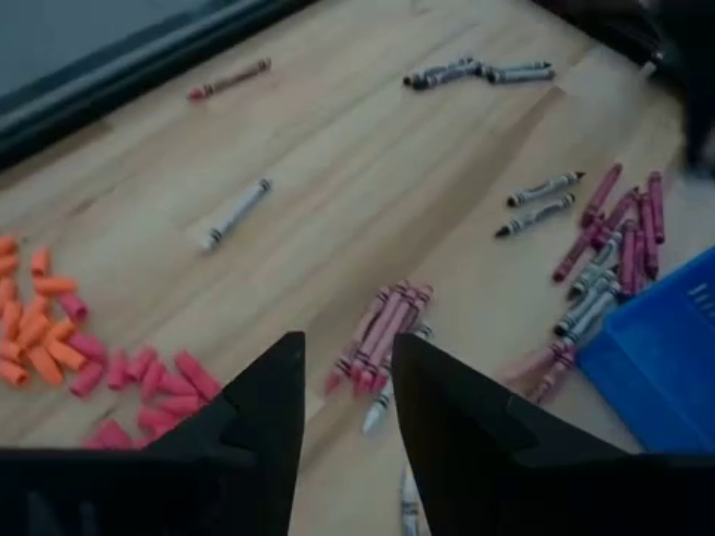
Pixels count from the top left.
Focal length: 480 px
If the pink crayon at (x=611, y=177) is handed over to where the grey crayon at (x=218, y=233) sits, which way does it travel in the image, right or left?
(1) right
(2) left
(2) left
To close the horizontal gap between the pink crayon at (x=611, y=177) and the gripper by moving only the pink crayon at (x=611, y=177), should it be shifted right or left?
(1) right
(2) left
(2) left
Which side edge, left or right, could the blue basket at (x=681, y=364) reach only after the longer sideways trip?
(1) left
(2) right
(1) left
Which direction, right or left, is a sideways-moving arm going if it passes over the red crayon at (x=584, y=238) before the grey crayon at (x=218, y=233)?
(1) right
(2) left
(2) left
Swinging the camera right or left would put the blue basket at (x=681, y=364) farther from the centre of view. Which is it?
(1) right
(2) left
(2) left
